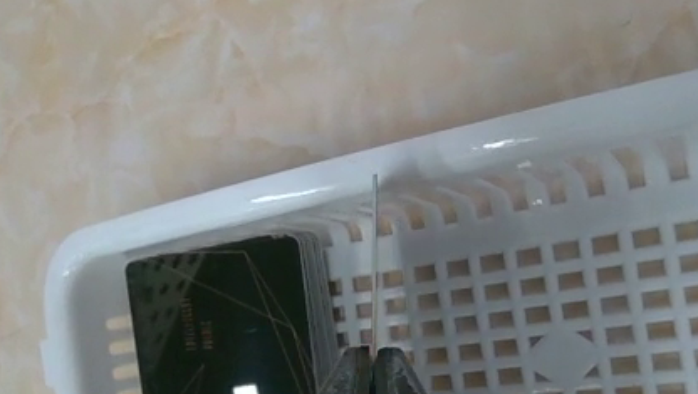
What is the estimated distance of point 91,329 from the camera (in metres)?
0.212

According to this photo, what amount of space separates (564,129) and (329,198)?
0.055 meters

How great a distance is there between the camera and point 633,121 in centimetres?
14.5

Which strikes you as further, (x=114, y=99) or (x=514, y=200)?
(x=114, y=99)

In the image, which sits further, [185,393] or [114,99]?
[114,99]

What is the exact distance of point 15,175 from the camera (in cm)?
27.9

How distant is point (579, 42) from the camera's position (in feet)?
0.595

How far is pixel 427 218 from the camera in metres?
0.194

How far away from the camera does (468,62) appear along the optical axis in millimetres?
195

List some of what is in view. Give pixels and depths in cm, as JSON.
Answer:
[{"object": "tray", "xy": [692, 111], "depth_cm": 14.2}, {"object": "dark card", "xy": [229, 369], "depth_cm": 19.9}, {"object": "thin card", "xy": [375, 259], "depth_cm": 19.8}]

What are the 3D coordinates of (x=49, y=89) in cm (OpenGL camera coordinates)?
(-10.7, 3.8, -27.1)

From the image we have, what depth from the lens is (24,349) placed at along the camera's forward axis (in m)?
0.274

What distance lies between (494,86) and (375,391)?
0.102m

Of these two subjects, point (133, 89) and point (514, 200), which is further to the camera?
point (133, 89)

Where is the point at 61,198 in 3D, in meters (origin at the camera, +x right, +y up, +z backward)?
(-0.103, -0.001, -0.267)

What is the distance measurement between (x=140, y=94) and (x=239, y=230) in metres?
0.083

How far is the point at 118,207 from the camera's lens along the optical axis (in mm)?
253

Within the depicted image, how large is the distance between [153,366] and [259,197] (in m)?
0.067
